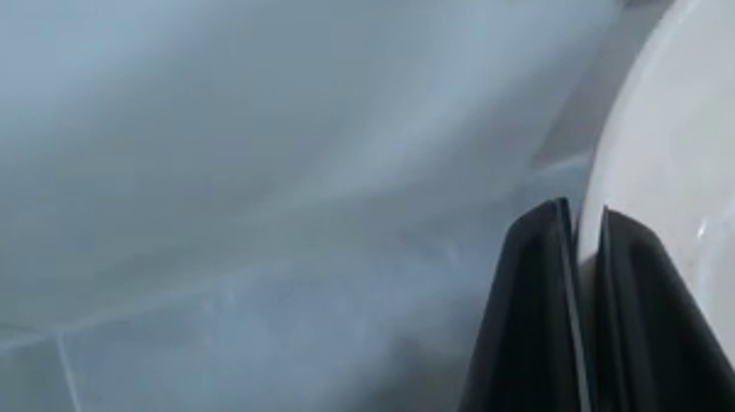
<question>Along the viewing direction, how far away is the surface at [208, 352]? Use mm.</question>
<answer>It's 790 mm away.</answer>
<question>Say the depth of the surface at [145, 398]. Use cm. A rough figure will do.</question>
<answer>Approximately 78 cm.</answer>
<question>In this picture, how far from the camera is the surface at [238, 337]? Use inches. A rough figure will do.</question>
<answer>It's 31 in away.</answer>
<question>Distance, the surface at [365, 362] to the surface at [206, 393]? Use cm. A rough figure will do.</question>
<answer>Around 15 cm, point to point.</answer>
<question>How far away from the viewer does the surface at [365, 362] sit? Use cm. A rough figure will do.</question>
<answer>Approximately 79 cm.</answer>
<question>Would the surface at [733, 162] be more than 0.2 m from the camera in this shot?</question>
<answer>No</answer>
